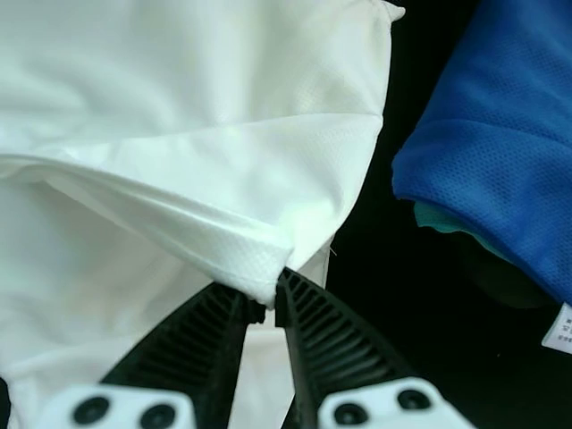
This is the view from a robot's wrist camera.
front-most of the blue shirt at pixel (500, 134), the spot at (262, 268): the spot at (262, 268)
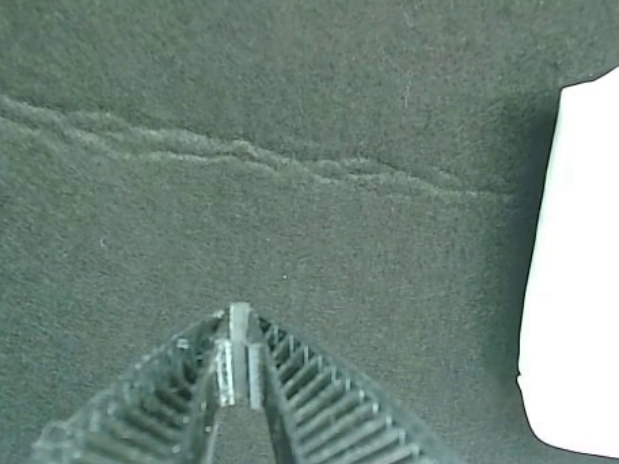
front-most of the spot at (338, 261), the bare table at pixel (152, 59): the bare table at pixel (152, 59)
